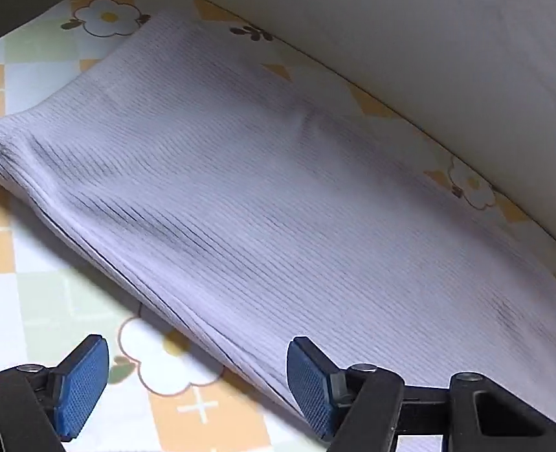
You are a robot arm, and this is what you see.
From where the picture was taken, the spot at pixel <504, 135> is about 389 mm away.
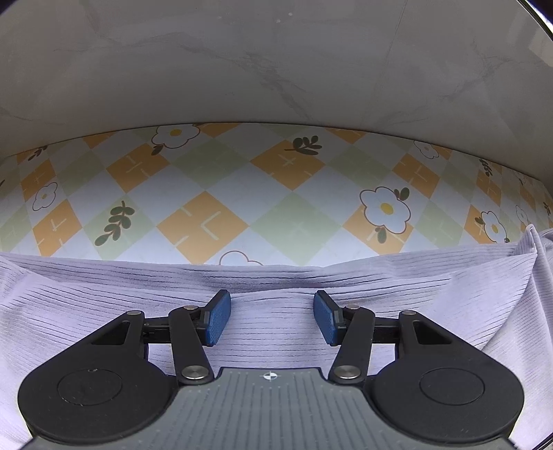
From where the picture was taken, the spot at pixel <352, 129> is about 291 mm away.
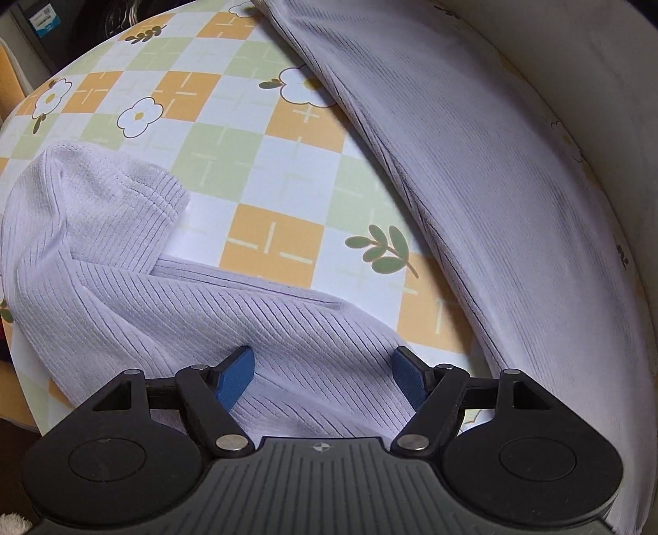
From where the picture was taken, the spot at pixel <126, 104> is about 161 mm away.
